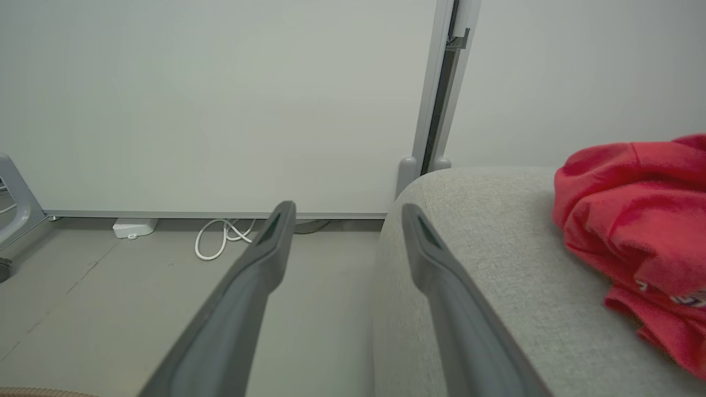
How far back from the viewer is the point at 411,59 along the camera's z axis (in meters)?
0.515

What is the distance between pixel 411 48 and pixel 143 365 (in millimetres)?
745

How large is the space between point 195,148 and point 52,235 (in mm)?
532

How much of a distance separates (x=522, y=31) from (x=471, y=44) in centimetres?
9.4

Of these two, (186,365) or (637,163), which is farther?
(637,163)

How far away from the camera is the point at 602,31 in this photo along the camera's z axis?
48.5 centimetres

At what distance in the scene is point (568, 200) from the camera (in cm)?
19.2

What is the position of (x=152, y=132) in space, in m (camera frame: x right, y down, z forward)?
(-0.425, -0.141, 0.571)

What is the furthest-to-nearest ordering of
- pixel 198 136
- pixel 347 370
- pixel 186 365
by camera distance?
pixel 198 136 > pixel 347 370 > pixel 186 365

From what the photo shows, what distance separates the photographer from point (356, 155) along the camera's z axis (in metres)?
0.623

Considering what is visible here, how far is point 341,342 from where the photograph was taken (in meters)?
0.506

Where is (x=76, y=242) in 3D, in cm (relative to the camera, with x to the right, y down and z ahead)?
(-72.8, 12.0, 68.9)

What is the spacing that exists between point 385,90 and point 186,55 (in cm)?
38.4

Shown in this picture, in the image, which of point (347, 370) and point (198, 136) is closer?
point (347, 370)

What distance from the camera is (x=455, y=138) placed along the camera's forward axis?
2.004 feet

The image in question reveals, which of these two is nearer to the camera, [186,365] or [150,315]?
[186,365]

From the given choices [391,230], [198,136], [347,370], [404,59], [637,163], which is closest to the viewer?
[637,163]

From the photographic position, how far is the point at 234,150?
1.978 ft

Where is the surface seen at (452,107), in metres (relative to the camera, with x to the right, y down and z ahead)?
(0.215, -0.192, 0.569)

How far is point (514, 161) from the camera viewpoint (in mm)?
645

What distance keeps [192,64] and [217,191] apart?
28.5 cm

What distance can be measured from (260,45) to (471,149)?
496 mm

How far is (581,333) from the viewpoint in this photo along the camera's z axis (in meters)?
0.149
